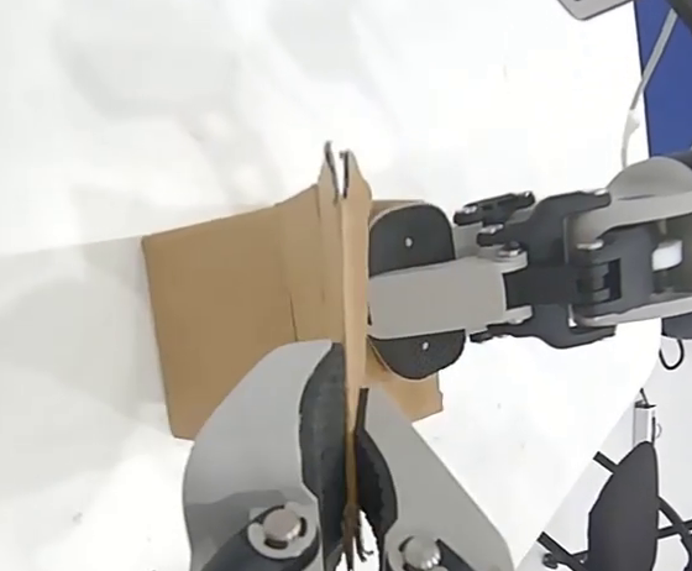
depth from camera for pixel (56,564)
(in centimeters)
19.6 centimeters.

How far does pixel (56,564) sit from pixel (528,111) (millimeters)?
437 millimeters.

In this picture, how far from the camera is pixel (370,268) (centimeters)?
19.8 centimeters.

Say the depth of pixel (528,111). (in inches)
18.8 inches.

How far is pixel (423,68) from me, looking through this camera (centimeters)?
38.0 centimeters.

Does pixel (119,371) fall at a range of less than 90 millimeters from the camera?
No.

